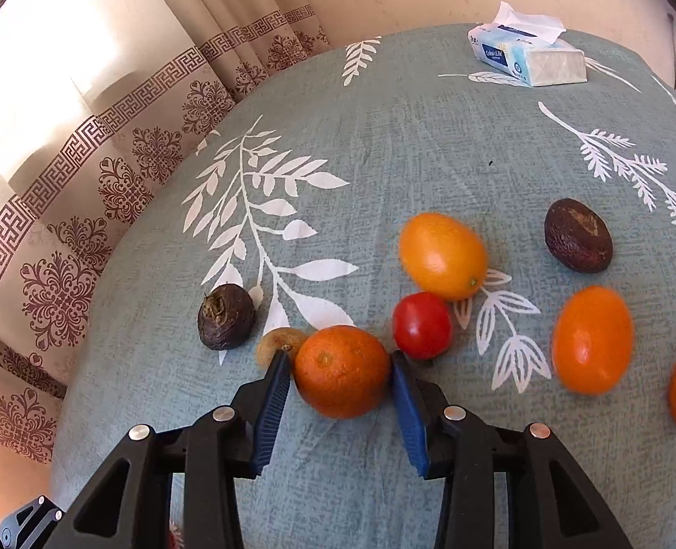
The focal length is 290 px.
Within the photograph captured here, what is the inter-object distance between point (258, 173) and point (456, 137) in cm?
19.0

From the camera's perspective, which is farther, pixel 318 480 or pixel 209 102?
pixel 209 102

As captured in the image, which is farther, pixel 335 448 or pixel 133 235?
pixel 133 235

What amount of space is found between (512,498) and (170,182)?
481mm

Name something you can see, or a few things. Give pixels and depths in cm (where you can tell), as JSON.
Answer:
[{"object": "orange oval fruit", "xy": [592, 339]}, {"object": "small tan fruit", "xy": [281, 343]}, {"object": "patterned curtain", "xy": [79, 189]}, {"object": "yellow-orange oval fruit", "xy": [443, 256], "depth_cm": 11.3}, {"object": "tissue pack", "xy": [529, 59]}, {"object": "dark round fruit", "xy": [225, 316], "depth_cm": 15.6}]

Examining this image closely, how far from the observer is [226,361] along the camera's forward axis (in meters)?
0.163

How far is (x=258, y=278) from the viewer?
0.191m

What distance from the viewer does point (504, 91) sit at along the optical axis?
0.208m

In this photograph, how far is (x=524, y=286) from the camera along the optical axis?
119mm

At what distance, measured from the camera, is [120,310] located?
234 mm

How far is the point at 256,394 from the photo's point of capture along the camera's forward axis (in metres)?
0.088

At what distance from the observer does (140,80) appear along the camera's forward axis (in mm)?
371

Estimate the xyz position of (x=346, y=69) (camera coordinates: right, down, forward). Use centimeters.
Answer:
(1.3, -31.5, 36.9)

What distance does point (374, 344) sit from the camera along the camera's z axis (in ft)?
0.360

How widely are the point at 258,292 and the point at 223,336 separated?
1.59 inches

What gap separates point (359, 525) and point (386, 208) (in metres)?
0.175

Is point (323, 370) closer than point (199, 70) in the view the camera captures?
Yes

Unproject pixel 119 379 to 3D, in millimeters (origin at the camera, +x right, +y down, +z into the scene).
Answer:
(-190, 89, 187)
